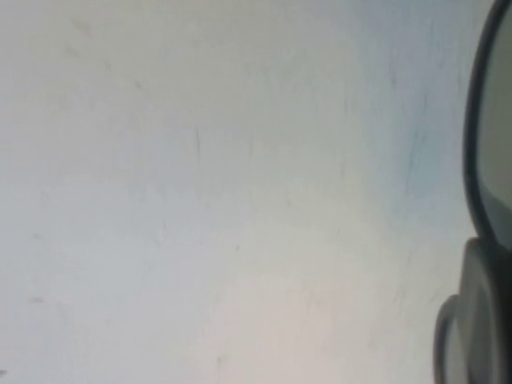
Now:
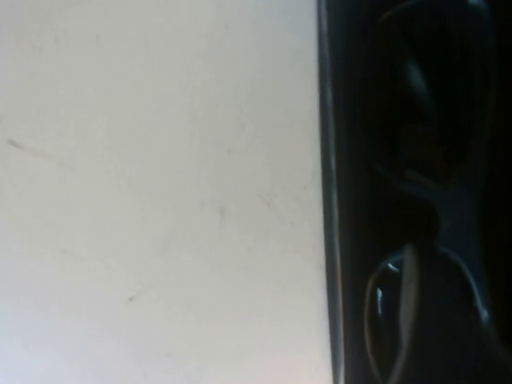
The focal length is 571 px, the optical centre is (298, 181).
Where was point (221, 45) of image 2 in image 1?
out of view
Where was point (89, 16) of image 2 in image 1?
out of view
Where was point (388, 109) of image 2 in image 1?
out of view
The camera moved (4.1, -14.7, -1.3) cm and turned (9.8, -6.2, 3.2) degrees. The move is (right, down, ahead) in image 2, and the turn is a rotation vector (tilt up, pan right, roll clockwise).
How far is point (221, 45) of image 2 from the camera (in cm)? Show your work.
In image 1: out of view, so can't triangulate
Depth by eye ≈ 19.1 cm
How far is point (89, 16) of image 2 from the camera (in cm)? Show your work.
In image 1: out of view, so can't triangulate
Depth by eye ≈ 19.1 cm
